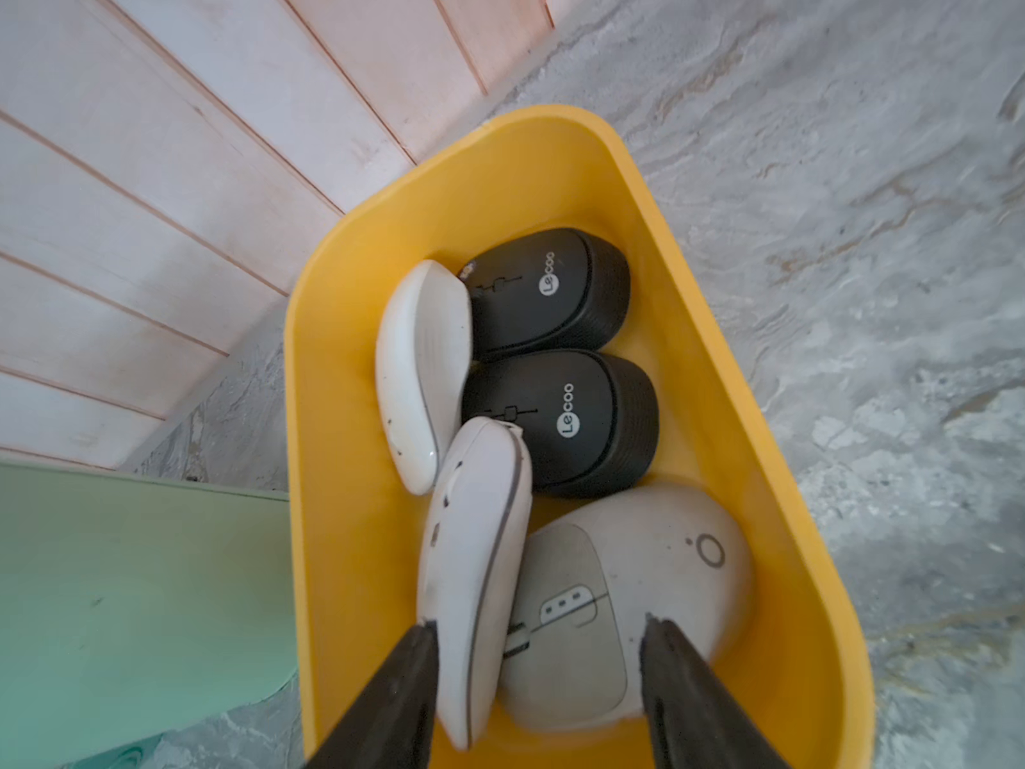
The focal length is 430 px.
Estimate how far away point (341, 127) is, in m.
0.28
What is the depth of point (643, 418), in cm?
16.7
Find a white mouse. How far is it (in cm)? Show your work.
Position in the image: (476, 565)
Edge pixels: (418, 574), (515, 592)
Apparent span = sqrt((515 - 418)^2 + (592 - 574)^2) = 99 px
Physical span ≈ 3.1 cm
Depth = focal length * physical span / apparent span = 430 * 3.1 / 99 = 13.5 cm
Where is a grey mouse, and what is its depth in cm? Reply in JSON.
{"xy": [656, 573], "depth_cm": 13.3}
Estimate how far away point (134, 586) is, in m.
0.16
